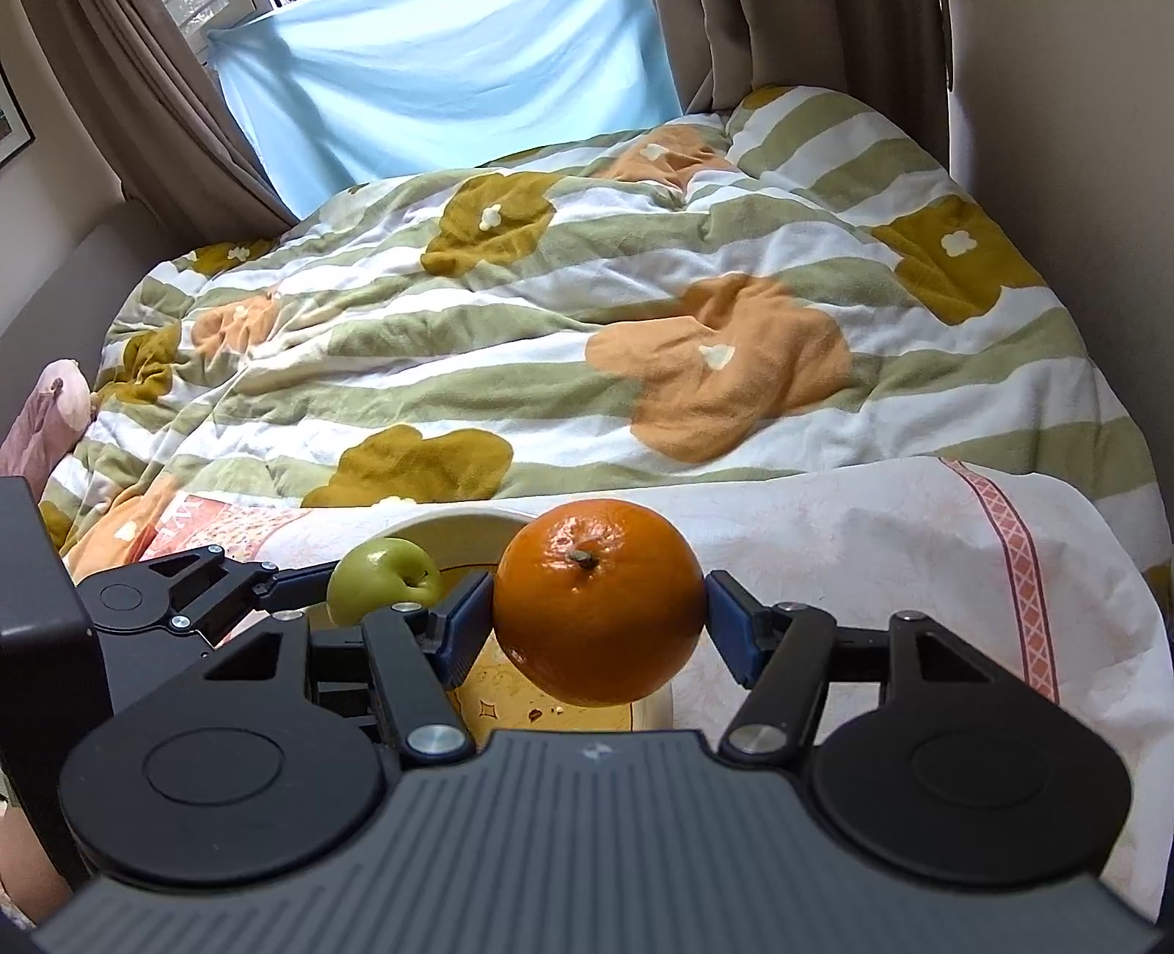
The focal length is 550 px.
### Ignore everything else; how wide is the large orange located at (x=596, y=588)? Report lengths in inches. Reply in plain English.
Edge to edge, the large orange located at (x=596, y=588) spans 2.0 inches.

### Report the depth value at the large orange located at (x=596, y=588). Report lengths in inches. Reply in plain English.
The large orange located at (x=596, y=588) sits 4.8 inches from the camera.

